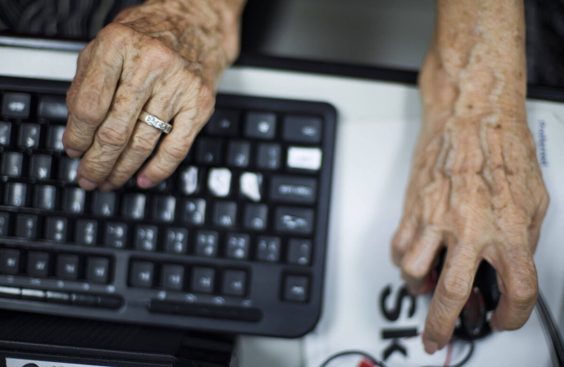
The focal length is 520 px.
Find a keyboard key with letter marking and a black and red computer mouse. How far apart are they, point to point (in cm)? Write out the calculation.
Keyboard key with letter marking: pixel (294, 220), depth ≈ 33.3 cm
Black and red computer mouse: pixel (474, 302), depth ≈ 31.2 cm
Offset across the image ≈ 11.7 cm
Depth offset = 33.3 − 31.2 = 2.1 cm
Total distance = √(offset across the image² + depth offset²) = √(11.7² + 2.1²) = 11.9 cm
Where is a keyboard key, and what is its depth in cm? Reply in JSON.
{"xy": [293, 189], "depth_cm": 33.3}
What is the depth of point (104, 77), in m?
0.283
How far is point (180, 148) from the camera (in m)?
0.308
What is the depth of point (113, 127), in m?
0.291
